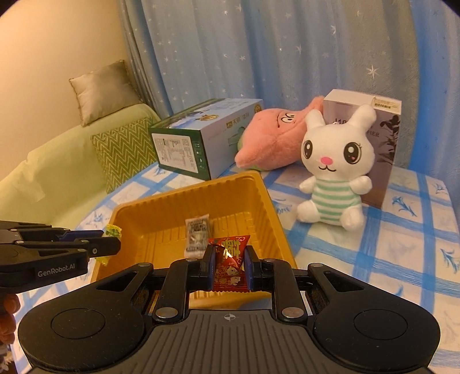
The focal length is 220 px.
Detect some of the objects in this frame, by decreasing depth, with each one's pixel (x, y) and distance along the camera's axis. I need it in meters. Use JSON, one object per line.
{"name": "beige satin pillow", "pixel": [101, 93], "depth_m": 1.103}
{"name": "green patterned pillow", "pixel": [122, 152], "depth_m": 1.103}
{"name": "blue curtain", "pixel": [184, 53], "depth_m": 0.901}
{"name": "green cardboard box", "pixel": [200, 141], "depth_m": 0.436}
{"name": "pink starfish plush toy", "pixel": [273, 139], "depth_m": 0.415}
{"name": "yellow plastic bin", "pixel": [153, 227], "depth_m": 0.384}
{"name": "clear snack packet", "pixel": [198, 230], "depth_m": 0.340}
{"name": "white cardboard box", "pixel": [339, 105], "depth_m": 0.291}
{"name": "white bunny plush toy", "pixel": [338, 157], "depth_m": 0.266}

